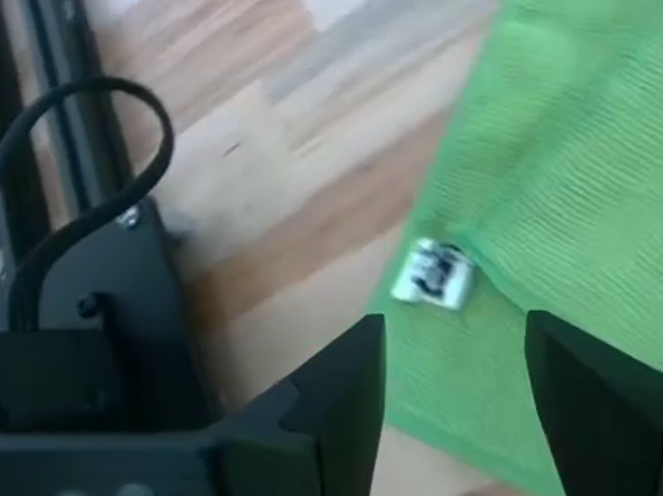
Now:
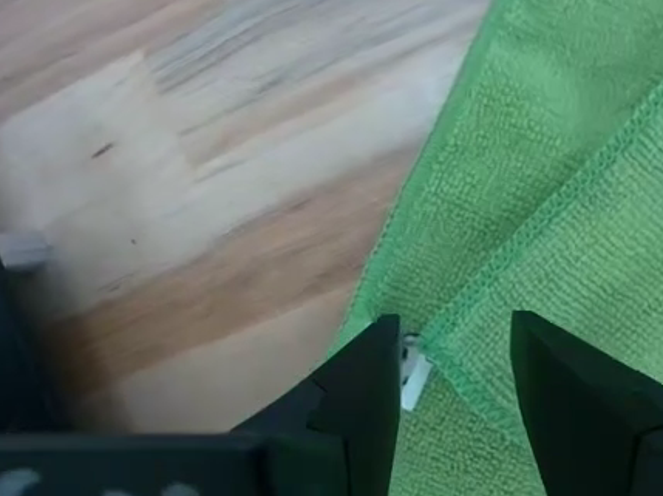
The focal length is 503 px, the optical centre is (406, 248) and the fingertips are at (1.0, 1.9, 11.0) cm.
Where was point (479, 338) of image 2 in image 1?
[511, 242]
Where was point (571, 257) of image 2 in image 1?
[580, 164]
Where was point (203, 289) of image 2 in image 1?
[295, 239]
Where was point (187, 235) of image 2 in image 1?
[286, 201]
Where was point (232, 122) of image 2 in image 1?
[322, 114]
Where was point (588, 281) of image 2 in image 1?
[597, 182]
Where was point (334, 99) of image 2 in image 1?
[393, 86]
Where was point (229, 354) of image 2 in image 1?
[314, 289]
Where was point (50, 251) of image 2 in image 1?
[192, 224]
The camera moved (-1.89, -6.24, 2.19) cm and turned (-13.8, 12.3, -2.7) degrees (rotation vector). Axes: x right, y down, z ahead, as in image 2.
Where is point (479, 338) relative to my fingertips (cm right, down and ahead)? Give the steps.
Match in image 1: (511, 242)
Lens distortion: small
With the camera's turn undone = (511, 242) rotated by (13.8, -12.3, 2.7) degrees = (406, 122)
Parallax in y = 122 - 338 = -216 px
Pixels from centre = 122 - 248 = -126 px
Depth = (focal length * move down - pixels from centre * move ahead) / parallax = (503 * (-6.24) - (-126) * 2.19) / (-216) = (-3138.72 - (-275.94)) / (-216) = -2862.78 / (-216) = 13.3 cm
Right of the camera = (x - centre x) * depth / focal length = (479 - 406) * 13.3 / 503 = 1.9 cm
Down from the camera = (y - centre y) * depth / focal length = (338 - 248) * 13.3 / 503 = 2.4 cm
Offset = (right, down, depth) - fingertips = (1.9, 2.4, 13.3) - (1.0, 1.9, 11.0) = (0.9, 0.5, 2.3) cm
Between the fingers? no
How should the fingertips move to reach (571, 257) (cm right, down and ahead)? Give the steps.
Match in image 1: (580, 164)
Lens distortion: small
With the camera's turn undone = (580, 164) rotated by (13.8, -12.3, 2.7) degrees = (480, 45)
Parallax in y = 45 - 257 = -212 px
Pixels from centre = 45 - 248 = -203 px
Depth = (focal length * move down - pixels from centre * move ahead) / parallax = (503 * (-6.24) - (-203) * 2.19) / (-212) = (-3138.72 - (-444.57)) / (-212) = -2694.15 / (-212) = 12.7 cm
Right of the camera = (x - centre x) * depth / focal length = (571 - 406) * 12.7 / 503 = 4.2 cm
Down from the camera = (y - centre y) * depth / focal length = (257 - 248) * 12.7 / 503 = 0.2 cm
Offset = (right, down, depth) - fingertips = (4.2, 0.2, 12.7) - (1.0, 1.9, 11.0) = (3.2, -1.7, 1.7) cm
Between the fingers? no
